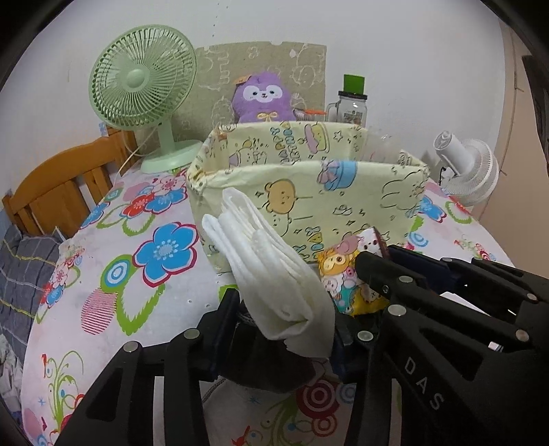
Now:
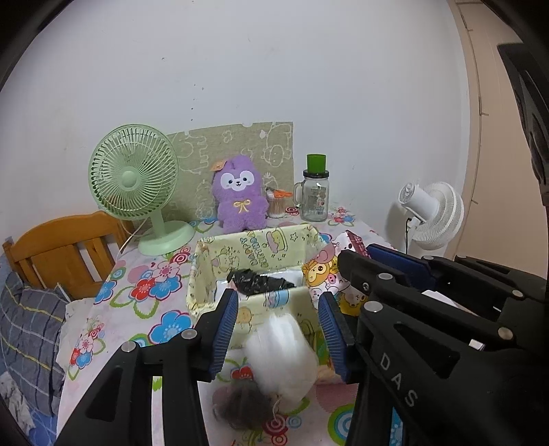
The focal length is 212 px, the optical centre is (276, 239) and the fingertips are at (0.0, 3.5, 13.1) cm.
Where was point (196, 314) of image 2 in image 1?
[200, 187]
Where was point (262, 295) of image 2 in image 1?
[317, 162]
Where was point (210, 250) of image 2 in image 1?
[229, 141]
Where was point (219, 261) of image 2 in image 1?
[240, 157]
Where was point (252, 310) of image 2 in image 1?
[298, 188]
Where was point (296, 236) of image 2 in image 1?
[341, 136]
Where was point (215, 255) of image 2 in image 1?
[236, 148]
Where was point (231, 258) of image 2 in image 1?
[255, 154]
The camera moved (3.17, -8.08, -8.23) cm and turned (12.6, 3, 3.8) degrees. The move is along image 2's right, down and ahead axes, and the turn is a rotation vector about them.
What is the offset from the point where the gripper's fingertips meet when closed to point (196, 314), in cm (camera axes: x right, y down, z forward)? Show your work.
Same point in image 1: (200, 187)
Lens distortion: too large to triangulate
Depth: about 20.1 cm
Right of the camera: about -8.4 cm
Down from the camera: about 7.9 cm
From the fingertips = (right, down, depth) - fingertips = (-8.4, 7.9, 20.1) - (0.0, 3.5, 13.1) = (-8.4, 4.4, 7.0) cm
Between the fingers? no
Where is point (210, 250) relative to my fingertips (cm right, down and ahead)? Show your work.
Same point in image 1: (229, 141)
Lens distortion: too large to triangulate
Depth: about 34.0 cm
Right of the camera: about -11.0 cm
Down from the camera: about 1.8 cm
From the fingertips = (right, down, depth) - fingertips = (-11.0, 1.8, 34.0) - (0.0, 3.5, 13.1) = (-11.0, -1.7, 20.9) cm
Between the fingers? no
